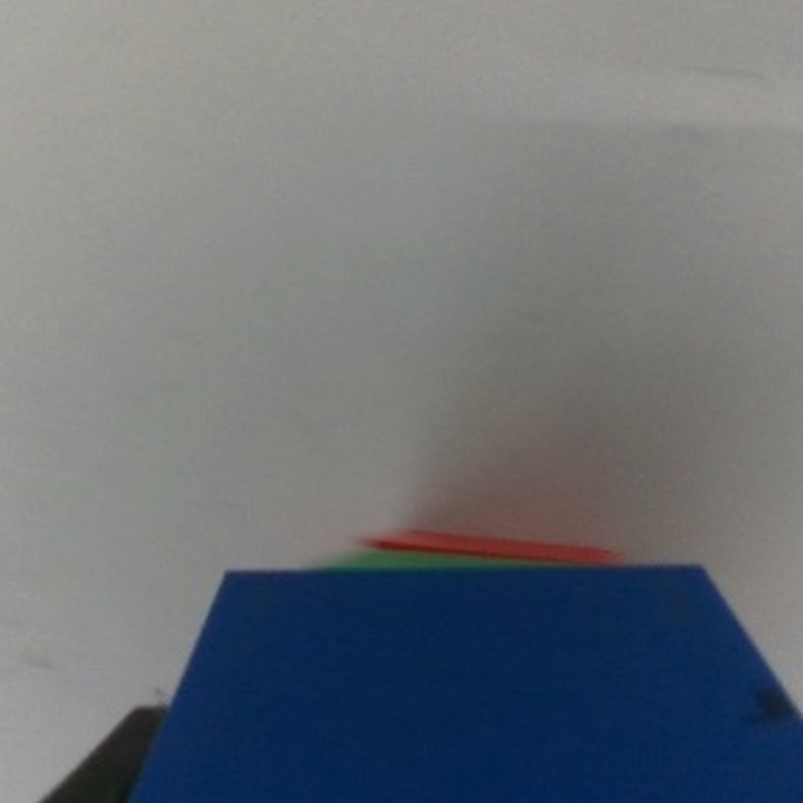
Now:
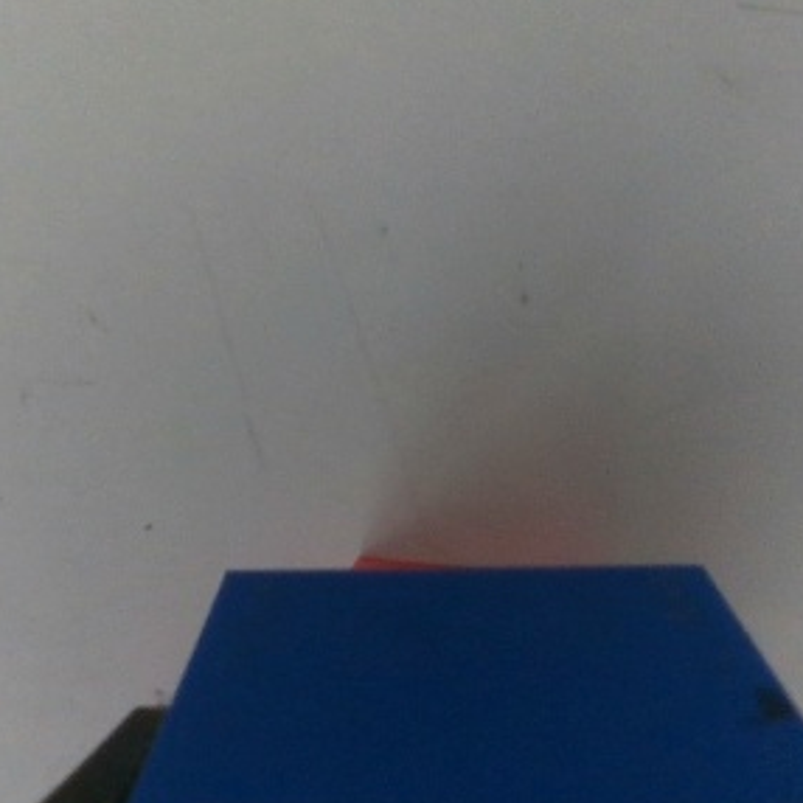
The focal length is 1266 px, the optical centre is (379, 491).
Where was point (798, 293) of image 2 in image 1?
[775, 309]
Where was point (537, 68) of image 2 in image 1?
[551, 128]
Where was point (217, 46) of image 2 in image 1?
[290, 120]
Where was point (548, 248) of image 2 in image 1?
[560, 276]
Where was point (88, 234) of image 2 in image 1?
[188, 273]
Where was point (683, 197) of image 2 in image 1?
[675, 231]
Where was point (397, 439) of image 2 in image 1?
[434, 434]
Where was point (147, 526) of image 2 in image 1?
[233, 506]
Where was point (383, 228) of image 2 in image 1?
[423, 263]
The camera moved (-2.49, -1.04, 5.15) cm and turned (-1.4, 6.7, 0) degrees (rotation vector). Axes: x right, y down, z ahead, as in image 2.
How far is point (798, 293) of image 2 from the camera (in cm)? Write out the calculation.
Match in image 1: (775, 309)
Lens distortion: small
Corrected for the turn = (775, 309) rotated by (1.4, -6.7, 0) degrees = (619, 283)
Parallax in x = 619 - 798 = -179 px
Pixels from centre = 619 - 379 = 240 px
Depth = (focal length × move right - pixels from centre × move ahead) / parallax = (1266 × (-2.49) - 240 × 5.15) / (-179) = (-3152.34 - 1236) / (-179) = -4388.34 / (-179) = 24.5 cm
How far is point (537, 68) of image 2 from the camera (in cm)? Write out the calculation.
Match in image 1: (551, 128)
Lens distortion: small
Corrected for the turn = (551, 128) rotated by (1.4, -6.7, 0) degrees = (403, 98)
Parallax in x = 403 - 537 = -134 px
Pixels from centre = 403 - 379 = 24 px
Depth = (focal length × move right - pixels from centre × move ahead) / parallax = (1266 × (-2.49) - 24 × 5.15) / (-134) = (-3152.34 - 123.6) / (-134) = -3275.94 / (-134) = 24.4 cm
